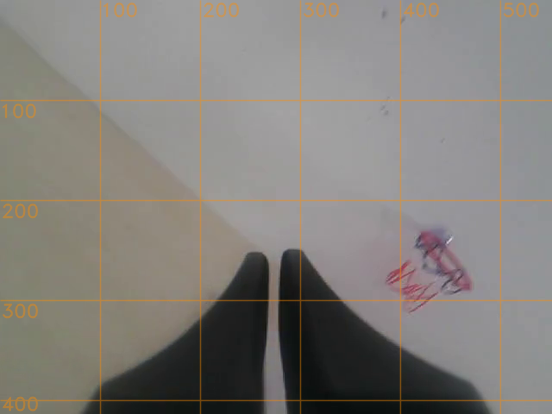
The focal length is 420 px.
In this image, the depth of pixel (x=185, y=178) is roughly 0.694 m.
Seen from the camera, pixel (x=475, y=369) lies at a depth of 0.727 m.
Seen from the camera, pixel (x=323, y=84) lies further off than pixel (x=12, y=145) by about 0.151 m.
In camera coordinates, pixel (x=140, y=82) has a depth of 0.656 m.
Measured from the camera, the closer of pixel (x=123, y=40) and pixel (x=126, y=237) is pixel (x=126, y=237).
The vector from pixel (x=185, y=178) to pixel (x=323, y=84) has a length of 0.267 m.
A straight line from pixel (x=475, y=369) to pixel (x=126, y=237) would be 0.615 m long.
